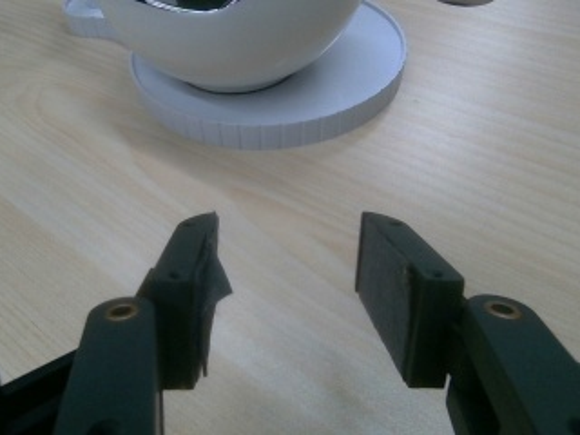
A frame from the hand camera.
| sensor-to-point at (260, 48) distance | 170 mm |
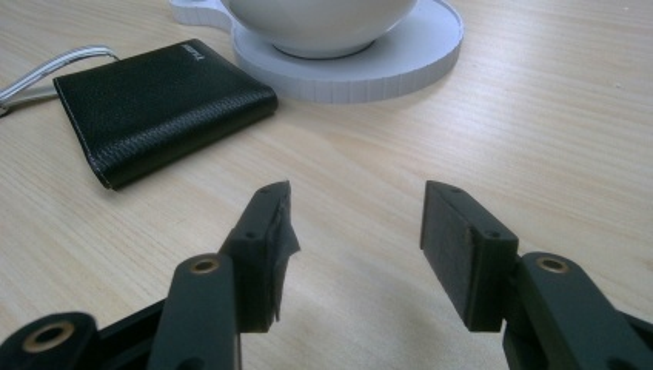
| sensor-to-point at (502, 162) distance | 169 mm |
